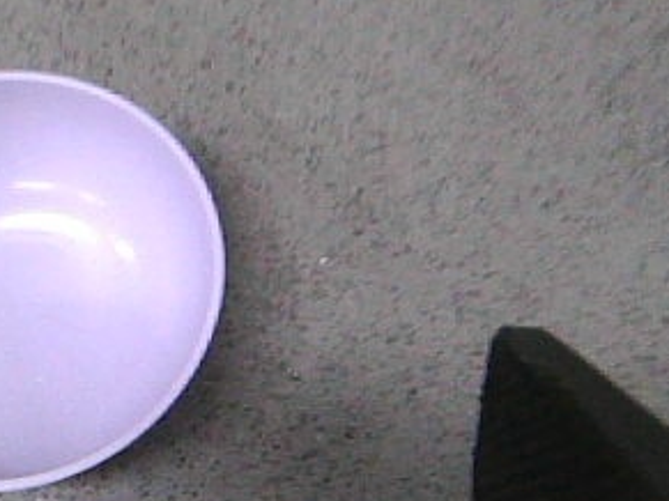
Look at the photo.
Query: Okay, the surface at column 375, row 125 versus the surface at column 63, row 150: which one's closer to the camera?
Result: the surface at column 63, row 150
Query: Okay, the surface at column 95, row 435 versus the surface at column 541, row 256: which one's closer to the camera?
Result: the surface at column 95, row 435
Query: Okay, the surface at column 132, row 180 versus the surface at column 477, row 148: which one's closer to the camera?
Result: the surface at column 132, row 180
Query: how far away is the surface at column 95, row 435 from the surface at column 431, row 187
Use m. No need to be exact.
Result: 0.16 m
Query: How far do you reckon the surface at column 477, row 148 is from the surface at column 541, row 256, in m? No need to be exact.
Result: 0.05 m
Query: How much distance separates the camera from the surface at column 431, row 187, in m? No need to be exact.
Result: 0.44 m
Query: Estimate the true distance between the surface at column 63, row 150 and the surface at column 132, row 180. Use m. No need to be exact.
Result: 0.03 m
